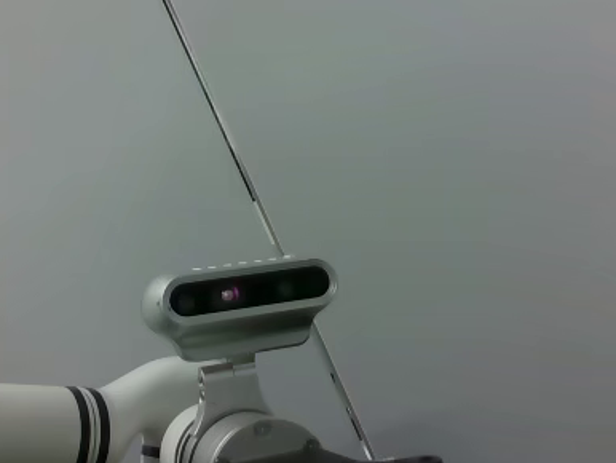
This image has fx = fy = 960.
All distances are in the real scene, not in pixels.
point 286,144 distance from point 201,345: 28.7 centimeters.
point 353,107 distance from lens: 74.3 centimeters.
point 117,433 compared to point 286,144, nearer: Point 117,433.
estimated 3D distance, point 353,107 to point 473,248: 14.2 centimeters.
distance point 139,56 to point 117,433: 32.1 centimeters.
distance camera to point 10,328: 69.1 centimeters.
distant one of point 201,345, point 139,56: Point 139,56.
